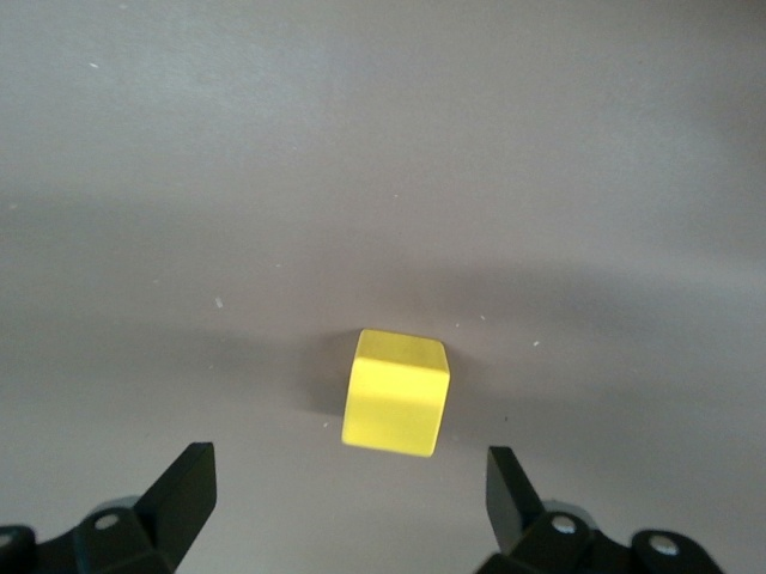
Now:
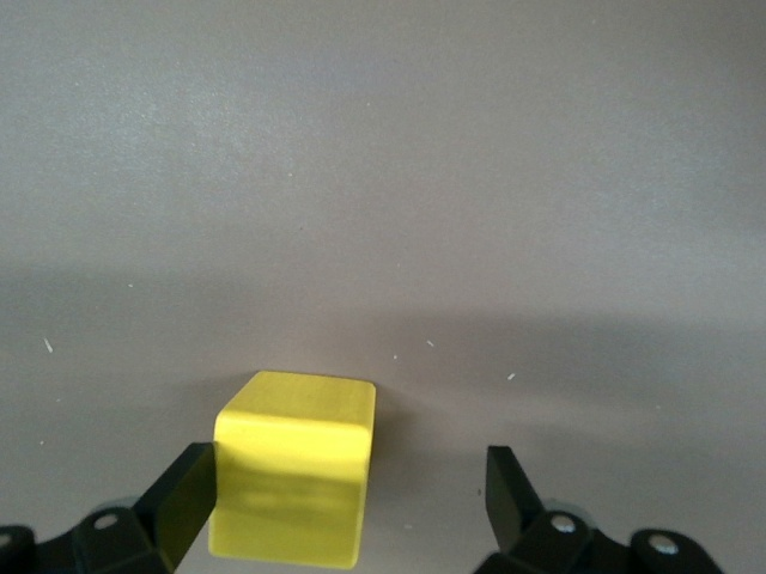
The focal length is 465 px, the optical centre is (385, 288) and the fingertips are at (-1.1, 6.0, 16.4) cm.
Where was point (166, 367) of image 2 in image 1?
[301, 323]
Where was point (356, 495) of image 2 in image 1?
[436, 414]
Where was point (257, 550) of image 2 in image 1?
[371, 442]
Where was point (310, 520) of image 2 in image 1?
[405, 427]
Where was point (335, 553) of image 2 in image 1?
[420, 447]
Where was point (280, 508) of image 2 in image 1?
[388, 419]
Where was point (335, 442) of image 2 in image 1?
[427, 381]
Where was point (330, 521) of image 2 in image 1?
[418, 429]
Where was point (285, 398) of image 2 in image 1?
[391, 350]
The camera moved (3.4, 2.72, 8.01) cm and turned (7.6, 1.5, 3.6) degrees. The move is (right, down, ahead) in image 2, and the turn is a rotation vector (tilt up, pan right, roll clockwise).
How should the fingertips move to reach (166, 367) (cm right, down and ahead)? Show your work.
Same point in image 1: (301, 323)
Lens distortion: small
Without the rotation = (301, 323) rotated by (-7.6, -1.5, -3.6) degrees = (291, 392)
Parallax in x = 291 − 166 = 125 px
Pixels from centre = 291 − 385 = -94 px
Depth = (focal length × move right − pixels from centre × move ahead) ÷ parallax = (465 × 3.4 − (-94) × 8.01) ÷ 125 = (1581 − (-752.94)) ÷ 125 = 2333.94 ÷ 125 = 18.7 cm
Right of the camera = (x − centre x) × depth ÷ focal length = (166 − 385) × 18.7 ÷ 465 = -8.8 cm
Down from the camera = (y − centre y) × depth ÷ focal length = (367 − 288) × 18.7 ÷ 465 = 3.2 cm
Offset = (right, down, depth) − fingertips = (-8.8, 3.2, 18.7) − (-1.1, 6.0, 16.4) = (-7.7, -2.8, 2.3) cm
Would the fingertips close on that exact spot? no
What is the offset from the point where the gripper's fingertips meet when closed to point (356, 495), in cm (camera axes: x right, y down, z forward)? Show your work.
Same point in image 1: (436, 414)
Lens distortion: small
Without the rotation = (436, 414) rotated by (-7.6, -1.5, -3.6) degrees = (436, 479)
Parallax in x = 436 − 356 = 80 px
Pixels from centre = 436 − 385 = 51 px
Depth = (focal length × move right − pixels from centre × move ahead) ÷ parallax = (465 × 3.4 − 51 × 8.01) ÷ 80 = (1581 − 408.51) ÷ 80 = 1172.49 ÷ 80 = 14.7 cm
Right of the camera = (x − centre x) × depth ÷ focal length = (356 − 385) × 14.7 ÷ 465 = -0.9 cm
Down from the camera = (y − centre y) × depth ÷ focal length = (495 − 288) × 14.7 ÷ 465 = 6.5 cm
Offset = (right, down, depth) − fingertips = (-0.9, 6.5, 14.7) − (-1.1, 6.0, 16.4) = (0.2, 0.5, -1.7) cm
Would the fingertips close on that exact spot? yes
